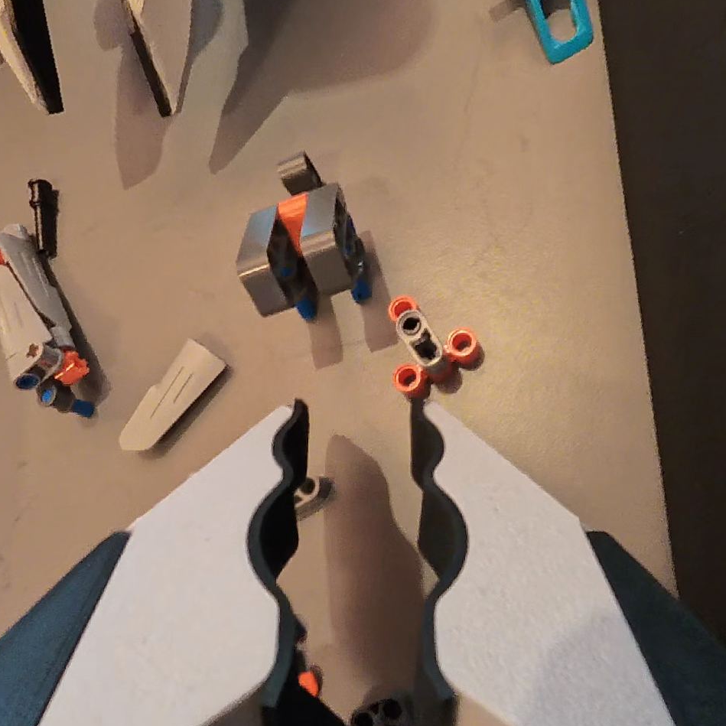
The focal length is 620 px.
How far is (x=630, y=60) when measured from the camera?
0.516 ft

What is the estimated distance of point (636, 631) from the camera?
7.2cm

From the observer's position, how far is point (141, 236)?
0.207m

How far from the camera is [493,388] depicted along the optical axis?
6.26 inches

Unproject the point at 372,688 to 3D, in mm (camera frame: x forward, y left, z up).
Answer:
(147, -2, -86)

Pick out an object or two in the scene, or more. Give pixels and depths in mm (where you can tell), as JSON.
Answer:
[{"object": "grey block assembly", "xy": [301, 246]}, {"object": "grey table", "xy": [539, 214], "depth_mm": 168}, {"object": "light grey curved panel", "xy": [174, 393], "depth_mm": 180}]

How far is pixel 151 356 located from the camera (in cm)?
19.5

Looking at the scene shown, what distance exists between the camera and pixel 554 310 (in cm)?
16.0

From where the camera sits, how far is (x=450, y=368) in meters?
0.161

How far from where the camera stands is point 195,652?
0.227 feet
